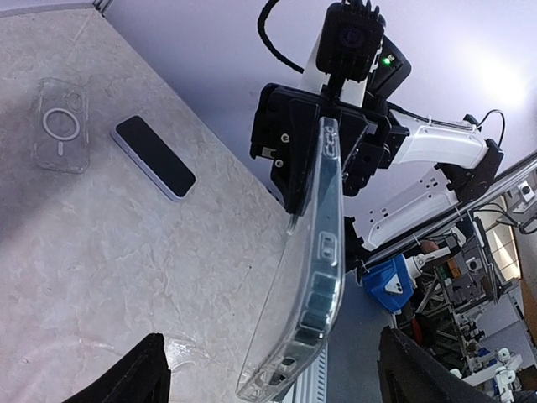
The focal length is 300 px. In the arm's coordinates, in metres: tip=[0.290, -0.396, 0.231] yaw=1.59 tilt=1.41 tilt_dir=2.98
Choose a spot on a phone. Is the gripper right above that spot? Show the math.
Phone: at (138, 140)
Going straight down, the gripper lands at: (88, 392)
Gap right in the picture ≈ -0.066 m (measured parallel to the ground, though from here the point appears right of the landing spot)
Gap up in the picture ≈ 0.331 m
Picture right, in the arm's axes = (cos(yaw), sin(yaw)) = (cos(1.59), sin(1.59)) = (-0.019, 1.000)
Picture up, in the arm's axes = (-sin(yaw), cos(yaw)) = (-1.000, -0.019)
Move = gap right × picture right + gap up × picture up = -0.066 × (-0.019, 1.000) + 0.331 × (-1.000, -0.019) = (-0.330, -0.072) m
Goal = tip + move = (0.290, -0.396) + (-0.330, -0.072) = (-0.040, -0.468) m
Distance to move = √((-0.330)² + (-0.072)²) = 0.338 m
Lined up (within 0.02 m)? 0.338 ≥ 0.02, so no
